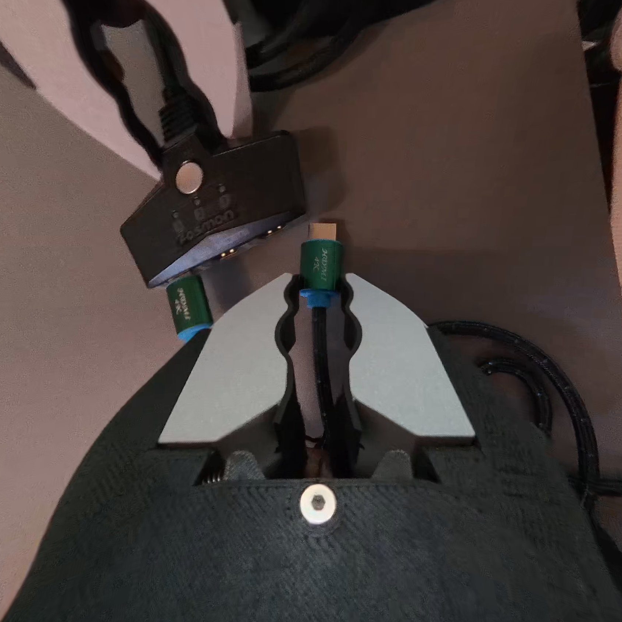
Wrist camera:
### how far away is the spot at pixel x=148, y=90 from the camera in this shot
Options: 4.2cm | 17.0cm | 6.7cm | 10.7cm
17.0cm

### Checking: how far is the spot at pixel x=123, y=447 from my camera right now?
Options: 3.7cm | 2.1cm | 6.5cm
6.5cm

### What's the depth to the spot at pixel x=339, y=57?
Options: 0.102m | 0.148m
0.148m

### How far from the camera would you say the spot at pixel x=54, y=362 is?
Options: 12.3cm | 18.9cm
18.9cm

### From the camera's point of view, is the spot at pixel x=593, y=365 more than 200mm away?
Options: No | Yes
No

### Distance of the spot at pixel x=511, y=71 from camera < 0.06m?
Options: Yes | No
No

